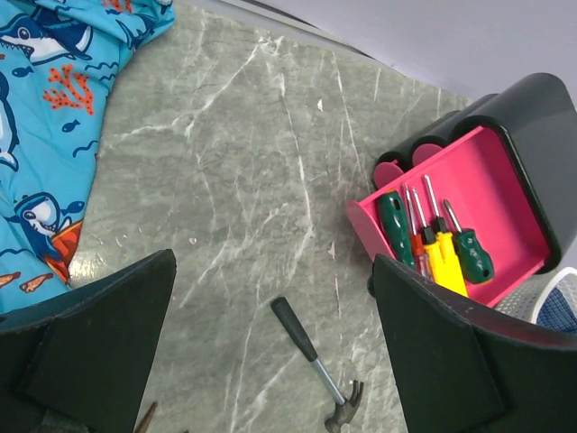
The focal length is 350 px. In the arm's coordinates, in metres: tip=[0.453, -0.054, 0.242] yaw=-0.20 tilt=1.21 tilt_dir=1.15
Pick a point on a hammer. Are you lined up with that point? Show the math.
Hammer: at (345, 409)
Spot straight below the gripper: (161, 288)
Gap right in the picture ≈ 0.214 m
Gap up in the picture ≈ -0.127 m
Picture right, in the arm's axes = (cos(yaw), sin(yaw)) = (cos(-0.20), sin(-0.20)) = (0.980, -0.199)
Picture up, in the arm's axes = (-sin(yaw), cos(yaw)) = (0.199, 0.980)
Move = gap right * picture right + gap up * picture up = 0.214 * (0.980, -0.199) + (-0.127) * (0.199, 0.980) = (0.184, -0.167) m
New position = tip + move = (0.453, -0.054) + (0.184, -0.167) = (0.637, -0.221) m
Distance to move = sqrt(0.184^2 + (-0.167)^2) = 0.248 m
Lined up (within 0.02 m)? 0.248 >= 0.02, so no
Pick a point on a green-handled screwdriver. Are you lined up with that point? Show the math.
Green-handled screwdriver: at (475, 261)
Spot straight below the gripper: (161, 288)
Gap right in the picture ≈ 0.287 m
Gap up in the picture ≈ 0.035 m
Picture right, in the arm's axes = (cos(yaw), sin(yaw)) = (cos(-0.20), sin(-0.20)) = (0.980, -0.199)
Picture up, in the arm's axes = (-sin(yaw), cos(yaw)) = (0.199, 0.980)
Move = gap right * picture right + gap up * picture up = 0.287 * (0.980, -0.199) + 0.035 * (0.199, 0.980) = (0.288, -0.023) m
New position = tip + move = (0.453, -0.054) + (0.288, -0.023) = (0.741, -0.077) m
Distance to move = sqrt(0.288^2 + (-0.023)^2) = 0.289 m
Lined up (within 0.02 m)? 0.289 >= 0.02, so no
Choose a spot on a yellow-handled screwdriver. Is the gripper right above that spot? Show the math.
Yellow-handled screwdriver: at (455, 281)
Spot straight below the gripper: (161, 288)
Gap right in the picture ≈ 0.278 m
Gap up in the picture ≈ 0.013 m
Picture right, in the arm's axes = (cos(yaw), sin(yaw)) = (cos(-0.20), sin(-0.20)) = (0.980, -0.199)
Picture up, in the arm's axes = (-sin(yaw), cos(yaw)) = (0.199, 0.980)
Move = gap right * picture right + gap up * picture up = 0.278 * (0.980, -0.199) + 0.013 * (0.199, 0.980) = (0.275, -0.043) m
New position = tip + move = (0.453, -0.054) + (0.275, -0.043) = (0.728, -0.097) m
Distance to move = sqrt(0.275^2 + (-0.043)^2) = 0.278 m
Lined up (within 0.02 m)? 0.278 >= 0.02, so no
